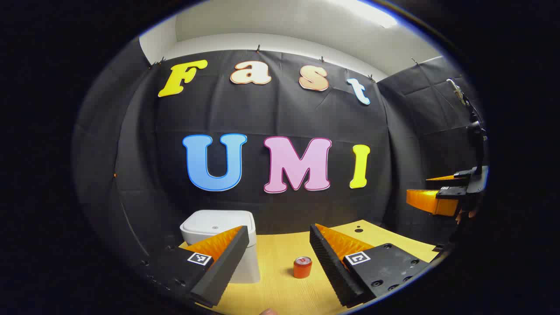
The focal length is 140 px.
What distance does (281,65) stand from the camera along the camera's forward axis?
70.3 centimetres

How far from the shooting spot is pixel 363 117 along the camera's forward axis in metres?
0.77

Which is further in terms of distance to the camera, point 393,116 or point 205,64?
point 393,116

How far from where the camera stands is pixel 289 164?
2.266 ft

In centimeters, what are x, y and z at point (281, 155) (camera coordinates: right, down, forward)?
(1.0, -2.6, 68.4)

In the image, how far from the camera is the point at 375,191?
2.587ft

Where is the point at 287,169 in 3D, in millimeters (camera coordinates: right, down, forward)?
(40, 50, 691)

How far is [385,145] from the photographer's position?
2.590 ft

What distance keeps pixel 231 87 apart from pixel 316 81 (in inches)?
20.23

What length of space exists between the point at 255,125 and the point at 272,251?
0.72m

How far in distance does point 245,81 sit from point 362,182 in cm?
98.6

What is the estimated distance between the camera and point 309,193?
0.72 metres

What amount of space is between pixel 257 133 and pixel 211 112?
10.98 inches

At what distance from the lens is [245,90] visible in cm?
66.5

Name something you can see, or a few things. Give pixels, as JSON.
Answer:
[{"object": "pop can", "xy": [302, 267]}]

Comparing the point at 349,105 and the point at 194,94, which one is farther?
the point at 349,105

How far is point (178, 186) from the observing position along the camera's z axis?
602 millimetres
